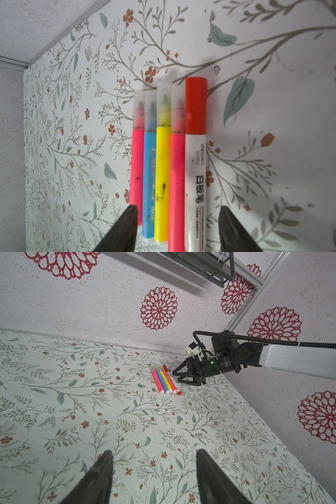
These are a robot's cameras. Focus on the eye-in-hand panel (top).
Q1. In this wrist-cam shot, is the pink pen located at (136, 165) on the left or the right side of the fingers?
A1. Left.

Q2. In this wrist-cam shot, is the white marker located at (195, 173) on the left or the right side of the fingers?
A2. Right.

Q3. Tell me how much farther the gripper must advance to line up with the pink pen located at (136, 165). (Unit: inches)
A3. Roughly 2.2in.

